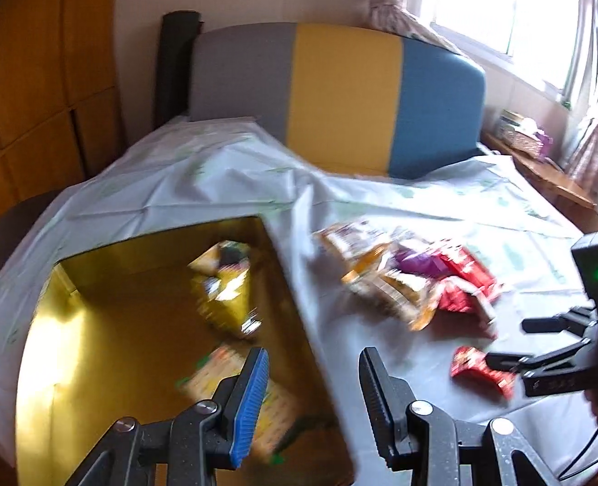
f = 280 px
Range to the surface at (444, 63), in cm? 78.5 cm.
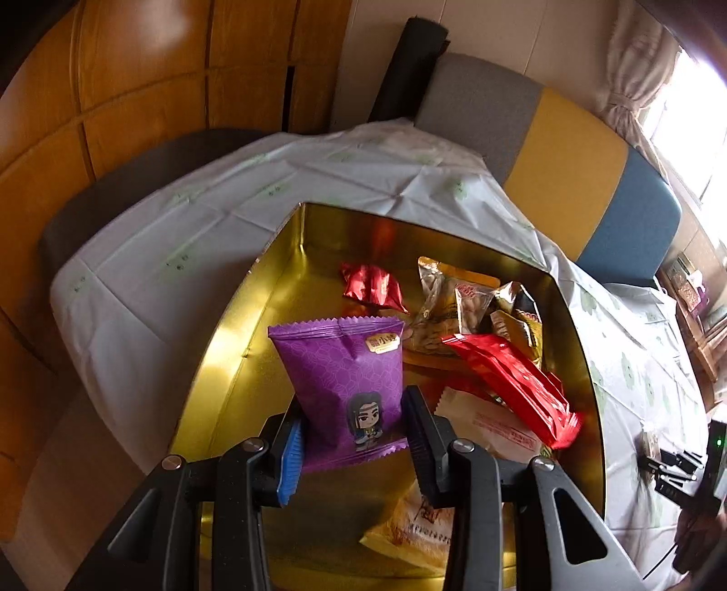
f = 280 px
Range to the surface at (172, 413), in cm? 15.9 cm.
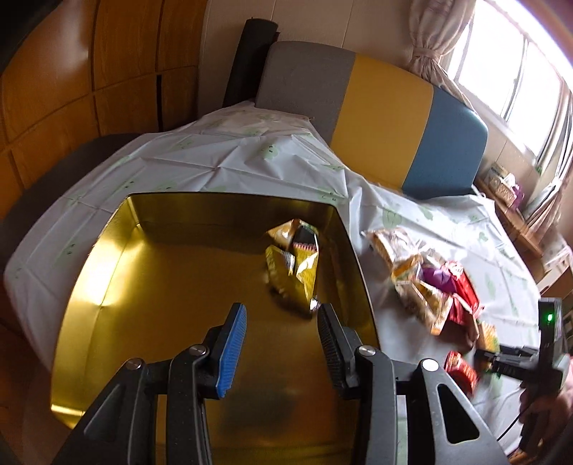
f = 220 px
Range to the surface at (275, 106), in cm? 81.0 cm.
